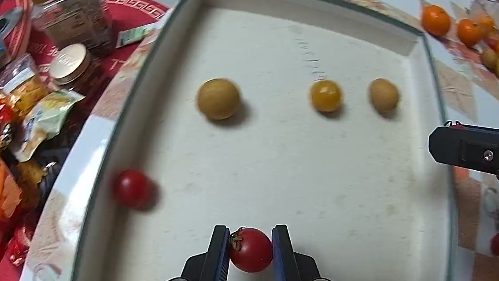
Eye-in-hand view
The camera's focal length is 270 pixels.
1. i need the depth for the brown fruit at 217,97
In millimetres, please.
156mm
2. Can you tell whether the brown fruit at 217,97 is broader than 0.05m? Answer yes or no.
no
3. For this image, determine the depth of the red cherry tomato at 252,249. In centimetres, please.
10.8cm
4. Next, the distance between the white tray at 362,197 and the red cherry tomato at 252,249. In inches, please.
3.6in
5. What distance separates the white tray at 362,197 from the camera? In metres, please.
0.165m
